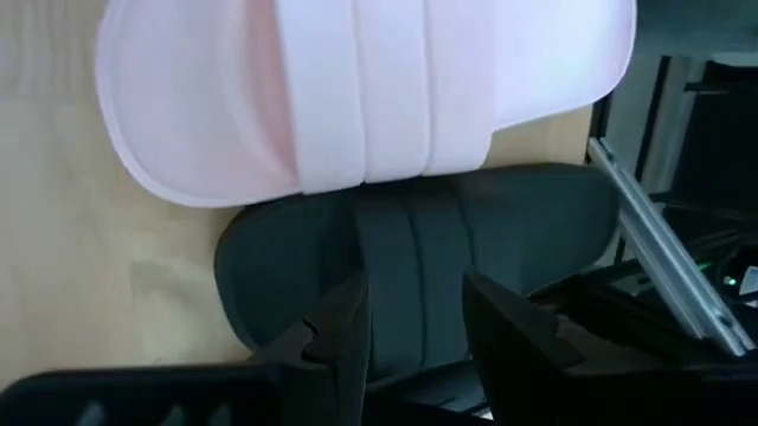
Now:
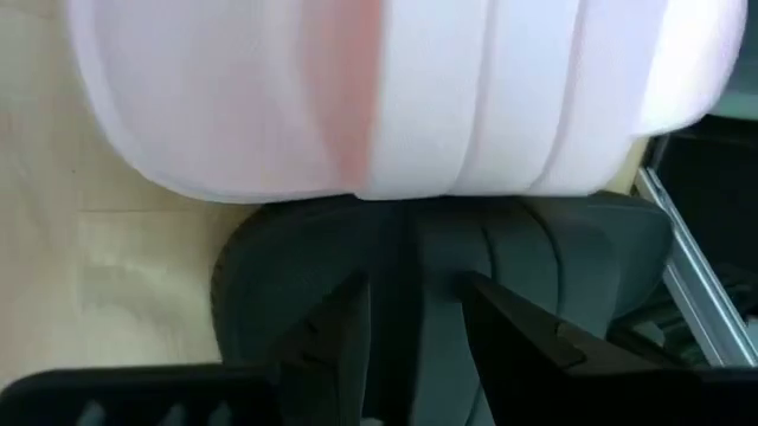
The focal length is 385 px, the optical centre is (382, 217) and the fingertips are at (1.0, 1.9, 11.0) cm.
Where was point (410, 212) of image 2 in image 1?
[350, 199]
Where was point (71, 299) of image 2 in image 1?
[124, 290]
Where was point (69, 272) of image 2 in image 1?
[121, 270]
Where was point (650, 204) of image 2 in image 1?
[594, 169]
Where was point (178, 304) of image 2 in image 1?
[197, 287]
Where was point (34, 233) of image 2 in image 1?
[95, 244]
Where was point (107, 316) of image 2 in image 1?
[149, 301]
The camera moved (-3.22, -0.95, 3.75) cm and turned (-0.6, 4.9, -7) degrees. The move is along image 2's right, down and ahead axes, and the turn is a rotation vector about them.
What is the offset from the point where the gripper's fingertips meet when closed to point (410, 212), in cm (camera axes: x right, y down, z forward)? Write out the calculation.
In image 1: (350, 199)
Lens distortion: small
Without the rotation = (350, 199) rotated by (0.6, -4.9, 7) degrees = (319, 189)
Parallax in x = 319 - 410 = -91 px
Pixels from centre = 319 - 382 = -63 px
Depth = (focal length * move right - pixels from centre * move ahead) / parallax = (385 * (-3.22) - (-63) * 3.75) / (-91) = (-1239.7 - (-236.25)) / (-91) = -1003.45 / (-91) = 11.0 cm
Right of the camera = (x - centre x) * depth / focal length = (410 - 382) * 11.0 / 385 = 0.8 cm
Down from the camera = (y - centre y) * depth / focal length = (212 - 217) * 11.0 / 385 = -0.1 cm
Offset = (right, down, depth) - fingertips = (0.8, -0.1, 11.0) - (1.0, 1.9, 11.0) = (-0.2, -2.0, 0.0) cm
Between the fingers? no
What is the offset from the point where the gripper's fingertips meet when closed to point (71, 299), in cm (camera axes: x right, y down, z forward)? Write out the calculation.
In image 1: (124, 290)
Lens distortion: small
Without the rotation = (124, 290) rotated by (0.6, -4.9, 7) degrees = (66, 254)
Parallax in y = 254 - 299 = -45 px
Pixels from centre = 254 - 217 = 37 px
Depth = (focal length * move down - pixels from centre * move ahead) / parallax = (385 * (-0.95) - 37 * 3.75) / (-45) = (-365.75 - 138.75) / (-45) = -504.5 / (-45) = 11.2 cm
Right of the camera ≈ -9.2 cm
Down from the camera ≈ 2.5 cm
Offset = (right, down, depth) - fingertips = (-9.2, 2.5, 11.2) - (1.0, 1.9, 11.0) = (-10.2, 0.6, 0.2) cm
Between the fingers? no
